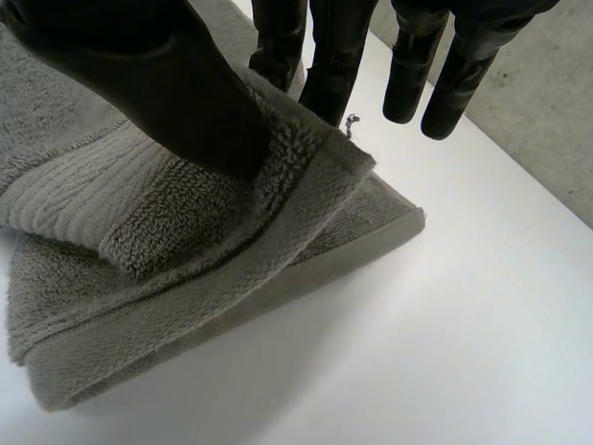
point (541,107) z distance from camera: 21 in
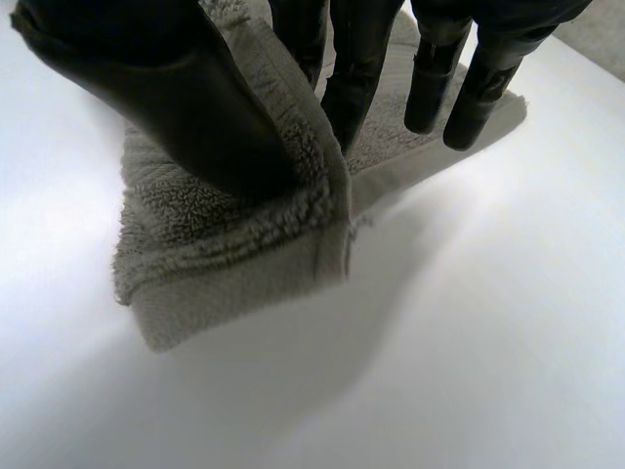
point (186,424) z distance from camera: 6 in
